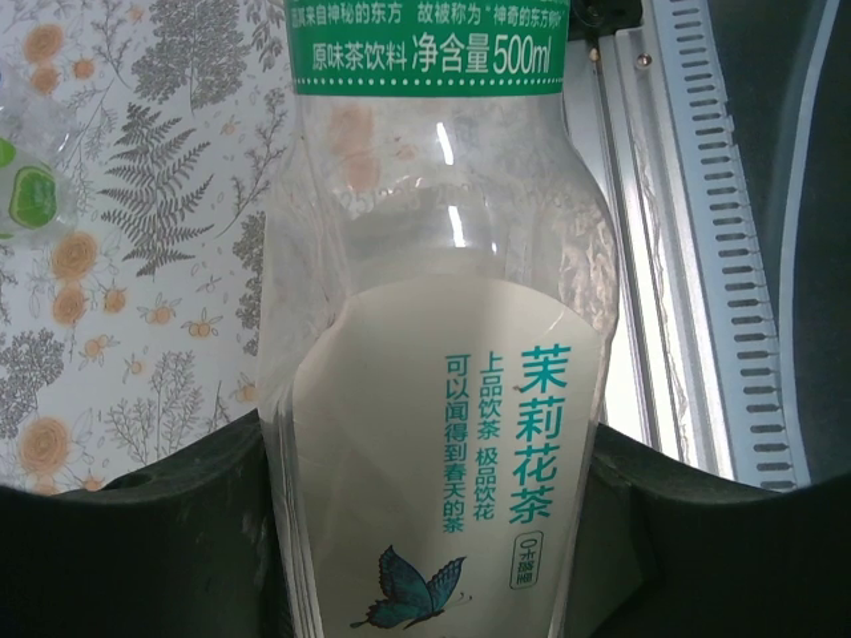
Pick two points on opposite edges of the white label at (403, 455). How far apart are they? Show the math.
Actual size ~ 4.4 cm
Endpoints: (294, 455), (589, 455)
Apparent size = 589 - 294 = 295 px
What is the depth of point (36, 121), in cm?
44.7
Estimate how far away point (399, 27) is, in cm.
6.2
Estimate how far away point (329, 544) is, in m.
0.082
